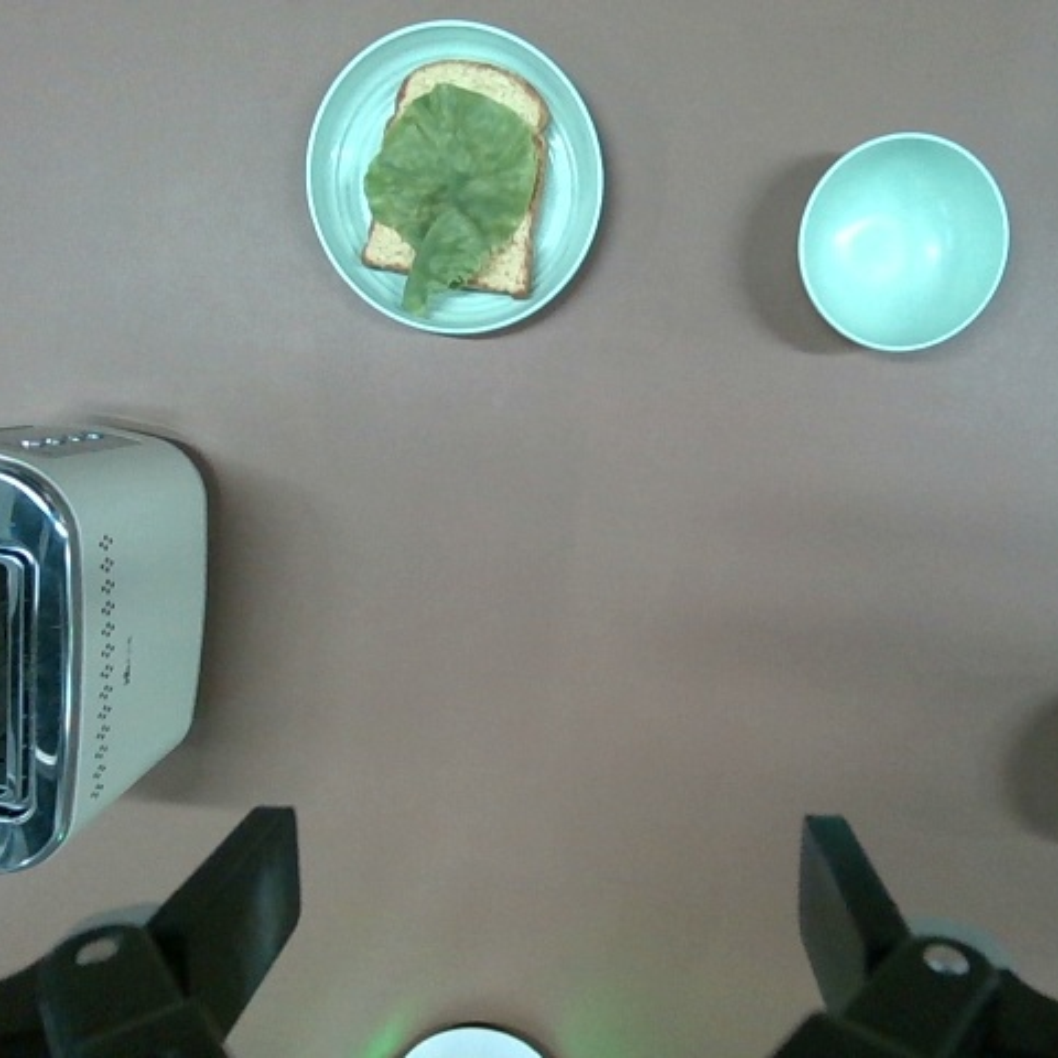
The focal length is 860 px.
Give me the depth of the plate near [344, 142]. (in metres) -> About 0.577 m.
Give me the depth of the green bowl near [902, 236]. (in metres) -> About 0.588 m.
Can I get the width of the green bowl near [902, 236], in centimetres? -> About 13.4 cm.
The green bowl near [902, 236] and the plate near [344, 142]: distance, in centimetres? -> About 38.8 cm.
